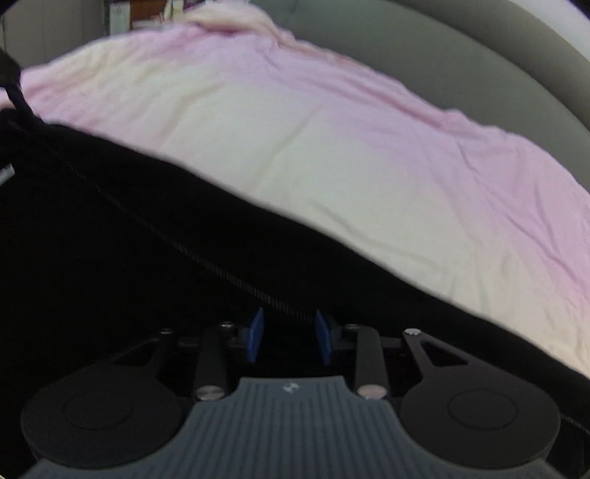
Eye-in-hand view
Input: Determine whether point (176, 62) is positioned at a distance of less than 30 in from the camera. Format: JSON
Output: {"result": true}
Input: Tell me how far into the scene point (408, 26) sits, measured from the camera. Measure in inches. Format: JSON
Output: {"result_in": 23.6}
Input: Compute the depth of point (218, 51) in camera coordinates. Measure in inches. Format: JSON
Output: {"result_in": 16.4}
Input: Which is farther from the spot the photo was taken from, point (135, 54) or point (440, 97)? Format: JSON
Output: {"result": "point (440, 97)"}
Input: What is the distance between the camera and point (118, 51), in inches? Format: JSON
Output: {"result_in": 15.0}
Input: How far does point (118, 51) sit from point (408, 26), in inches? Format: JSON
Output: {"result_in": 32.2}
